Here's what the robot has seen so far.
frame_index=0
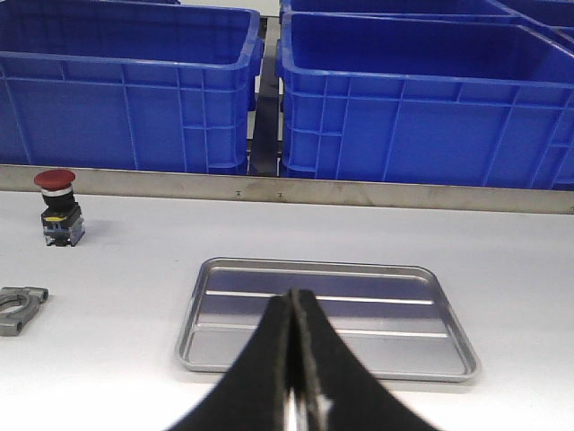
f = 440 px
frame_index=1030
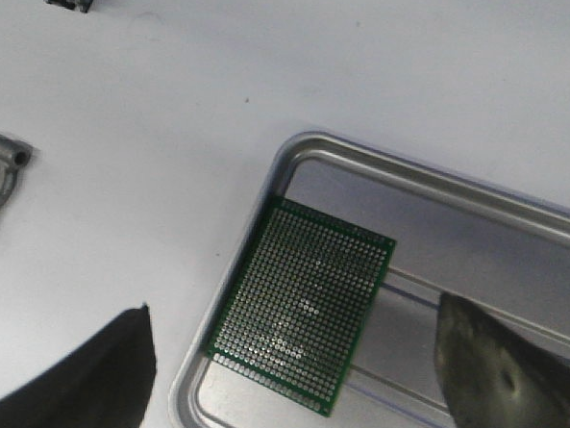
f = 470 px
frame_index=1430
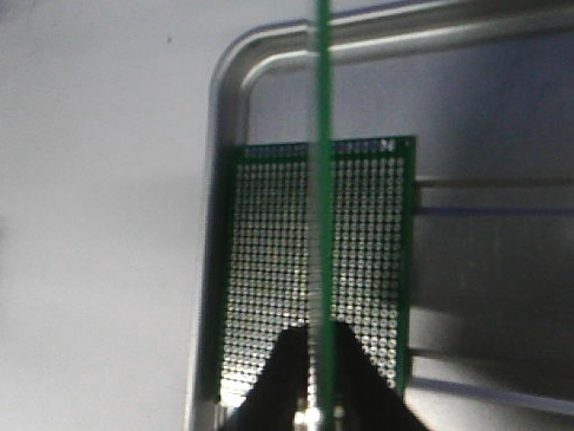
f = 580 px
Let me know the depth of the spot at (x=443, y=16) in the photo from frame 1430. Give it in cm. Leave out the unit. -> 14.3
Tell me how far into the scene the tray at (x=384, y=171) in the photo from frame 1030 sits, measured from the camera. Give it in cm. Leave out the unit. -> 20.8
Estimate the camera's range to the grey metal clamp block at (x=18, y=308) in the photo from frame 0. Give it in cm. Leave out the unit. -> 37.7
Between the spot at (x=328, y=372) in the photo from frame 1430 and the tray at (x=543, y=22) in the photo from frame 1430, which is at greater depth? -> tray at (x=543, y=22) in the photo from frame 1430
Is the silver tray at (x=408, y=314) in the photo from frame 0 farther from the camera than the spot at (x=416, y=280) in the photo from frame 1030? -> Yes.
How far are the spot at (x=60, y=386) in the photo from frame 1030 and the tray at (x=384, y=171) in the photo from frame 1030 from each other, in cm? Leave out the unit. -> 15.8
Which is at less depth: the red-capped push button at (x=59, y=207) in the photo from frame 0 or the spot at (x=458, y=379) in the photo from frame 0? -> spot at (x=458, y=379) in the photo from frame 0
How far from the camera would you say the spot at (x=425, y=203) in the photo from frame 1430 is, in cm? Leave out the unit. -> 14.6
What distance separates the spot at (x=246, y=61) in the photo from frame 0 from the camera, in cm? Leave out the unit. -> 49.9
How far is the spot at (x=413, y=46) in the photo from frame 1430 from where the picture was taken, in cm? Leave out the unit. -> 15.0
